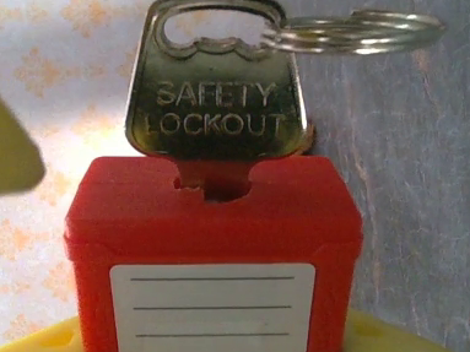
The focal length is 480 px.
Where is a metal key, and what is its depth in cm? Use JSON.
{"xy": [217, 108], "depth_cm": 6.5}
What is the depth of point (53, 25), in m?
0.576
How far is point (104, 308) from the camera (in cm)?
6.5
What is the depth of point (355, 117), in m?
0.383
